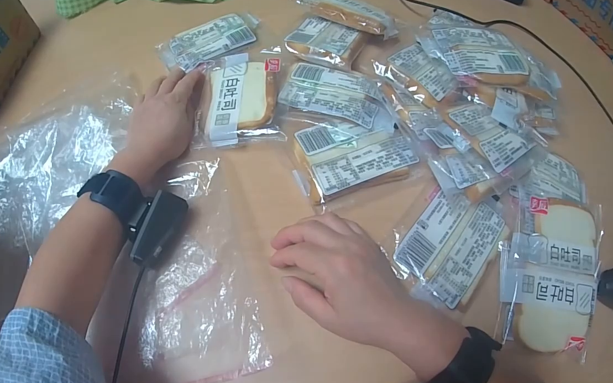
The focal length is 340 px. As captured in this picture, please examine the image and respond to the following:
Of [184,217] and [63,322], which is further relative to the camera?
[184,217]

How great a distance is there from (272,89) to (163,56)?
0.181 m

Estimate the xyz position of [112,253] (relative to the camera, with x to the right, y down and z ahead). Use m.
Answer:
(-0.164, 0.051, 0.253)

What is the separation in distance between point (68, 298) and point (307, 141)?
257mm

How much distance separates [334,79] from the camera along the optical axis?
1.201 ft

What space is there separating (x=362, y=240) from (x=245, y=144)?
0.160 metres

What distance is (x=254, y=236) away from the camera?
30.5 cm

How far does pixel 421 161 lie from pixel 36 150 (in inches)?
17.55

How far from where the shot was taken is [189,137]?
34.2 centimetres

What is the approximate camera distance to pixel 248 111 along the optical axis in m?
0.343

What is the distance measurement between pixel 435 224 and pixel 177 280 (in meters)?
0.242

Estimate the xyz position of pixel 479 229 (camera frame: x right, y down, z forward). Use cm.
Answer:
(16.7, 3.1, 29.4)

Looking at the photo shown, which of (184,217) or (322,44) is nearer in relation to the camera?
(184,217)

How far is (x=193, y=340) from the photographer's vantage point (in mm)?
241

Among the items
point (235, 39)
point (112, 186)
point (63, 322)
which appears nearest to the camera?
point (63, 322)

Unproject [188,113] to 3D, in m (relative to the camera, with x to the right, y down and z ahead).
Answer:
(-0.124, -0.087, 0.346)

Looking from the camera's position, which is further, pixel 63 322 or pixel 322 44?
pixel 322 44

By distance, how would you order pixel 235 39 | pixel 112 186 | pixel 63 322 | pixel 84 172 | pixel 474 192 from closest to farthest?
1. pixel 63 322
2. pixel 112 186
3. pixel 474 192
4. pixel 84 172
5. pixel 235 39

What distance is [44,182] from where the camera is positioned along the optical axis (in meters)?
0.313

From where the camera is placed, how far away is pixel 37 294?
0.599 ft

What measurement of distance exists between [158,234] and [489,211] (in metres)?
0.315

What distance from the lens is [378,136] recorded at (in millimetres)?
338

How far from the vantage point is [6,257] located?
0.906ft
